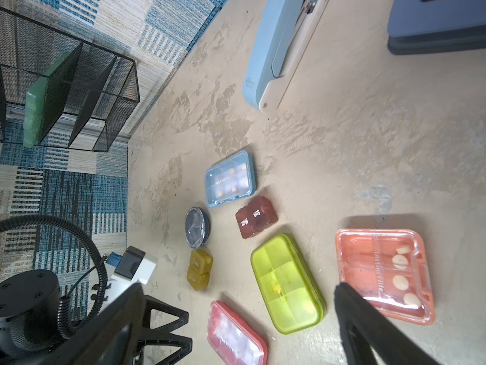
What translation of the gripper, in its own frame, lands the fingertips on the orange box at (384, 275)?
Right 13.0 cm, down 6.7 cm, forward 6.9 cm
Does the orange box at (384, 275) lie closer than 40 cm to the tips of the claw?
Yes
